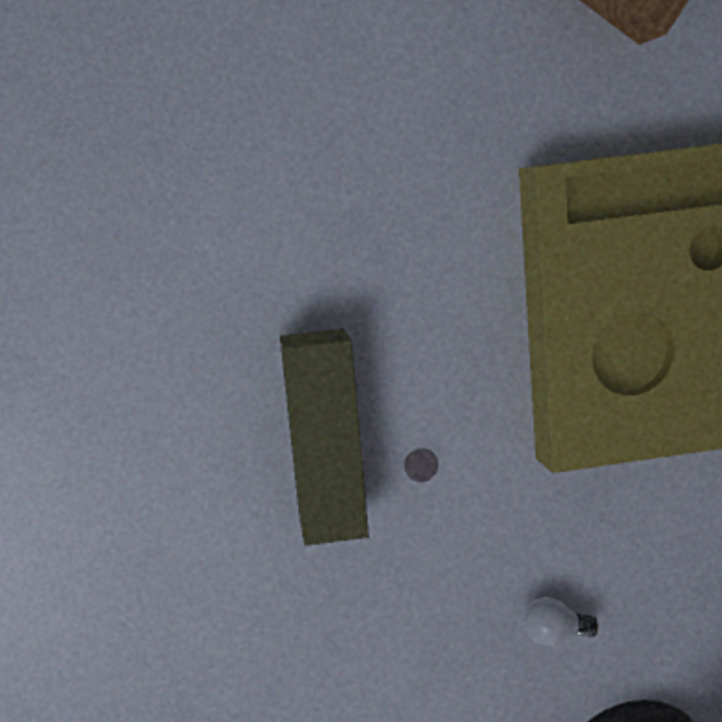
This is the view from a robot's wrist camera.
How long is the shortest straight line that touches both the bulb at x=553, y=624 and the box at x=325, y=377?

about 4in

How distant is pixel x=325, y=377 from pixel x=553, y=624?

about 7in

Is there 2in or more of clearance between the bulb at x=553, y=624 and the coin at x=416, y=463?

yes

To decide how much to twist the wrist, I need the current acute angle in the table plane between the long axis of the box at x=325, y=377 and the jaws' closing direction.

about 84 degrees

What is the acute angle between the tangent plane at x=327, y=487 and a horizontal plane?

about 0 degrees

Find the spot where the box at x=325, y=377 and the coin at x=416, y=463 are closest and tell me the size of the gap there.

about 1in

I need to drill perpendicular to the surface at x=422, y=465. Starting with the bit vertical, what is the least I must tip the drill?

about 0 degrees

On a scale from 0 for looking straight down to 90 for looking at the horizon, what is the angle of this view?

about 13 degrees

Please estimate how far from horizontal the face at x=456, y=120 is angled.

about 0 degrees

